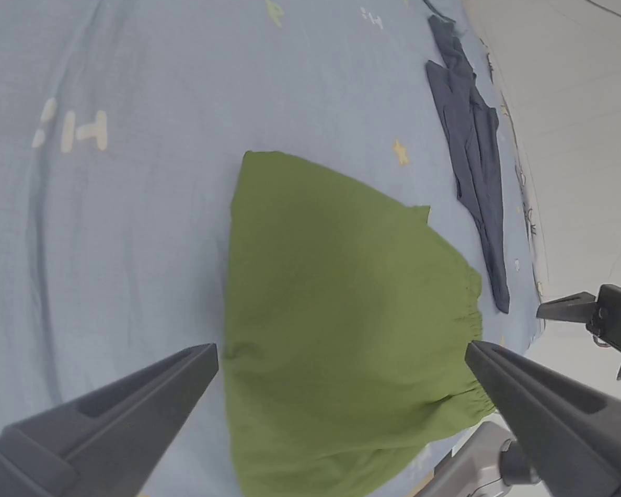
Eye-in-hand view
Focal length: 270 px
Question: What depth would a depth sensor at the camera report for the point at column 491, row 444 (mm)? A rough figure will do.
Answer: Approximately 356 millimetres

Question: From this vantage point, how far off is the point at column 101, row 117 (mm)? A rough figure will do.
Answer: Approximately 139 millimetres

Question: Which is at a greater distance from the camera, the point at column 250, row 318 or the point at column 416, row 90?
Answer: The point at column 416, row 90

